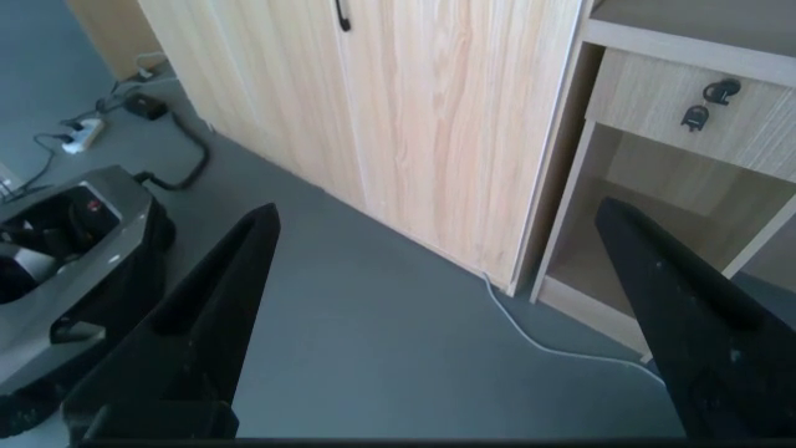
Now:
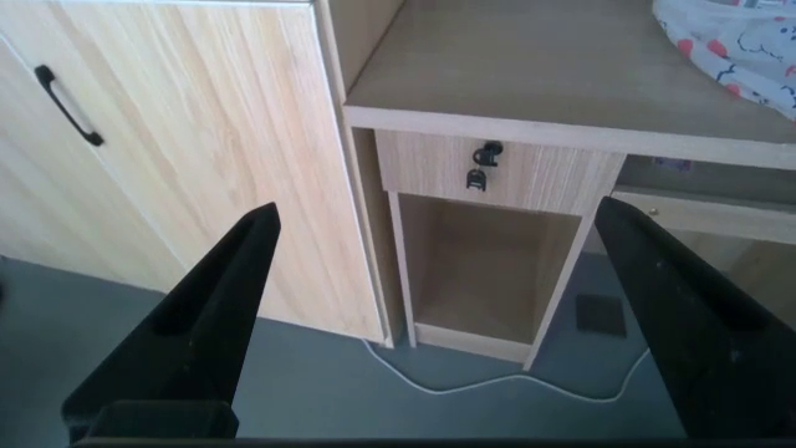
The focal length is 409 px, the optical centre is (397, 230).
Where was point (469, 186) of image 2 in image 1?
[684, 123]
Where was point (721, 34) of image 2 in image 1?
out of view
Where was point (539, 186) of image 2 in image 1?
[763, 139]
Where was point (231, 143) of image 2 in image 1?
[462, 44]
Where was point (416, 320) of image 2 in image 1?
[547, 273]
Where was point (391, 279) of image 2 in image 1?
[541, 223]
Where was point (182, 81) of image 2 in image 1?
out of view
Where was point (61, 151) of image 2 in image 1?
[311, 34]
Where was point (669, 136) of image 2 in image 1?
out of view
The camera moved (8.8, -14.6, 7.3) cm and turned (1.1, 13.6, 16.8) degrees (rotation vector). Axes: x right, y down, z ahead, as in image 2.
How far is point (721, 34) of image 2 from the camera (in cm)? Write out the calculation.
In image 1: out of view, so can't triangulate
Depth ≈ 41.8 cm
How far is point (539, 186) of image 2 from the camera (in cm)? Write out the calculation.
In image 1: (763, 139)
Lens distortion: small
Corrected for the turn = (763, 139) rotated by (-1.1, -13.6, -16.8) degrees = (584, 86)
Shift in y = 86 - 186 = -100 px
Pixels from centre = 86 - 230 = -144 px
Depth = (focal length * move down - pixels from centre * move ahead) / shift = (409 * (-14.6) - (-144) * 7.3) / (-100) = (-5971.4 - (-1051.2)) / (-100) = -4920.2 / (-100) = 49.2 cm
